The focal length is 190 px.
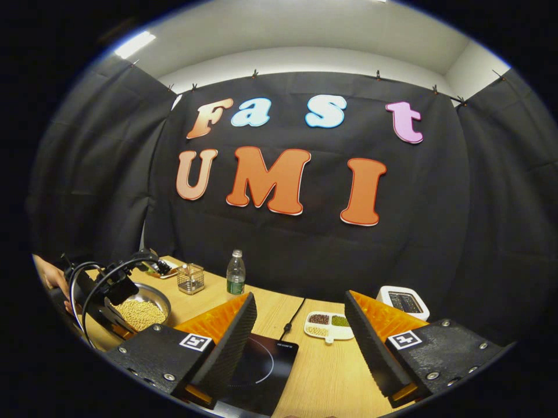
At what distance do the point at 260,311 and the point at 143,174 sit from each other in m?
1.101

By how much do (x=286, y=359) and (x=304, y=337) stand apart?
5.37 inches

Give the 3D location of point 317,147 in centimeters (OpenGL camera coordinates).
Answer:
(14.8, 28.0, -71.8)

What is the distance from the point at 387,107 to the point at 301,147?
46.0cm

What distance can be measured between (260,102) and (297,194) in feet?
1.842

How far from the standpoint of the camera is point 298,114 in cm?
74.7

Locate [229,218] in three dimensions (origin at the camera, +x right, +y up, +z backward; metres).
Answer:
(-0.221, -0.044, -0.833)

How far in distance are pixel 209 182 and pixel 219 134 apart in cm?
28.1

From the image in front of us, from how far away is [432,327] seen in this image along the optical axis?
0.050 meters

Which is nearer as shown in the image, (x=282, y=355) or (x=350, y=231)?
(x=282, y=355)

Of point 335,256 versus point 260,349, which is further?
point 335,256

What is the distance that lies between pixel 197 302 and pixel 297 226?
49.6 centimetres

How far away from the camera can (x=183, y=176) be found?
3.047 ft

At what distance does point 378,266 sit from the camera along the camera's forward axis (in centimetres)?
64.3

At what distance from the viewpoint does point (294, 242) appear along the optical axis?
0.741 meters

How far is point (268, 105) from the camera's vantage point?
2.594 feet

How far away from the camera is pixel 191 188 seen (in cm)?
90.9

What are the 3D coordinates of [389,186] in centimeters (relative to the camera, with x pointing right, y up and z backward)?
(41.9, 11.0, -64.3)

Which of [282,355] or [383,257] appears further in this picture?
[383,257]

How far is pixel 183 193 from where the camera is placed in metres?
0.927

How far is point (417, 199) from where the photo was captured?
61.0 cm
